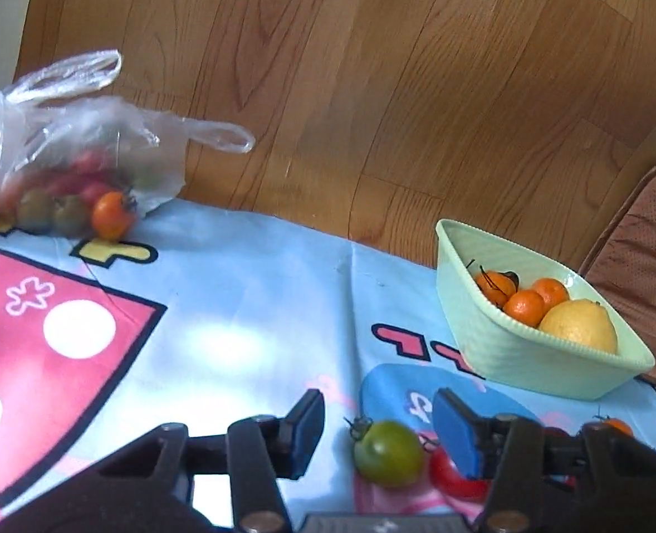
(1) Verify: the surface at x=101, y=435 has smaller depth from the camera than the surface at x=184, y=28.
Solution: Yes
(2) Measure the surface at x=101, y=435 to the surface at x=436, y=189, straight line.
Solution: Looks like 35.6 cm.
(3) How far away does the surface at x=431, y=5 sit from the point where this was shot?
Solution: Its depth is about 29.7 cm.
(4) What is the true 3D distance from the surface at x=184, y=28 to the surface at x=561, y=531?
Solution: Roughly 41.6 cm in a straight line.
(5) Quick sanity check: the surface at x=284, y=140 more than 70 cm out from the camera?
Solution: No
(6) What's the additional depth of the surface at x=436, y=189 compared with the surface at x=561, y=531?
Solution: Roughly 35.0 cm.
